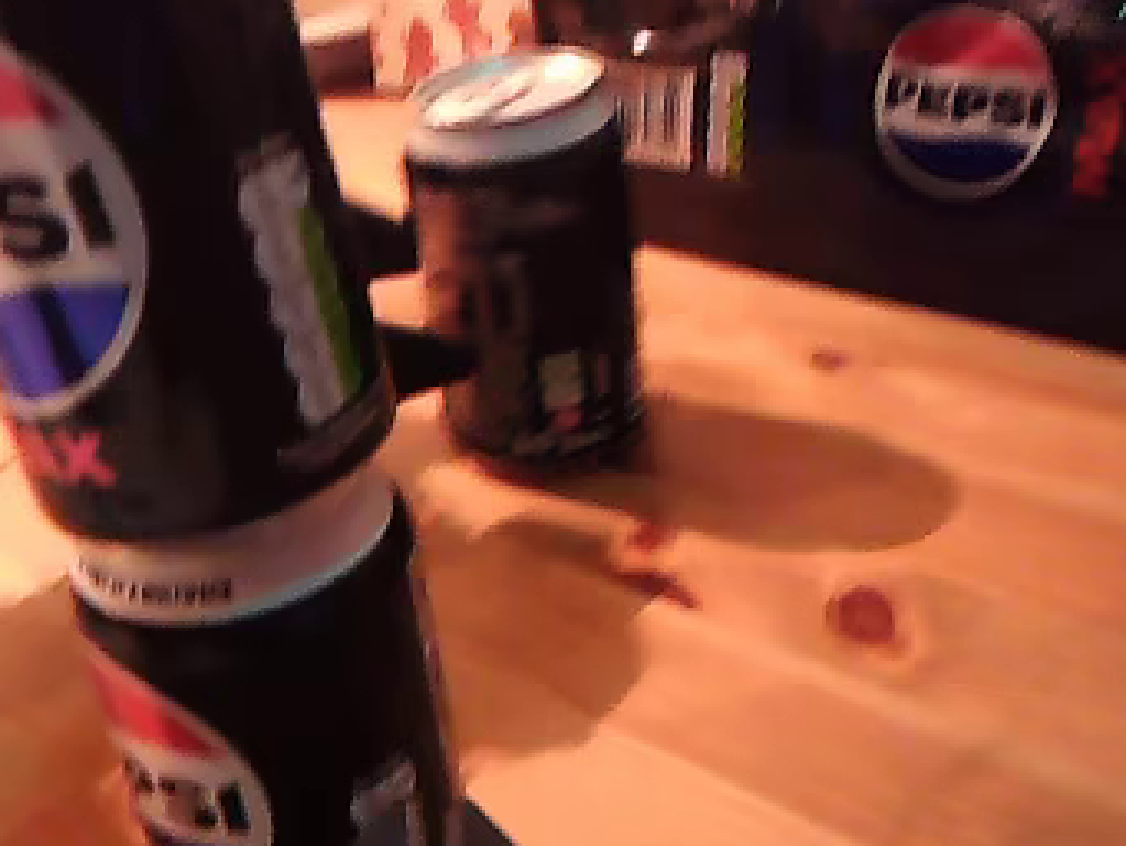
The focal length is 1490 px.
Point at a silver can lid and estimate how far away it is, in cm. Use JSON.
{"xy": [523, 104], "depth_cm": 40.6}
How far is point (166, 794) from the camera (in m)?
0.279
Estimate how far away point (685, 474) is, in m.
0.451
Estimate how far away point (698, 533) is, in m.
0.425
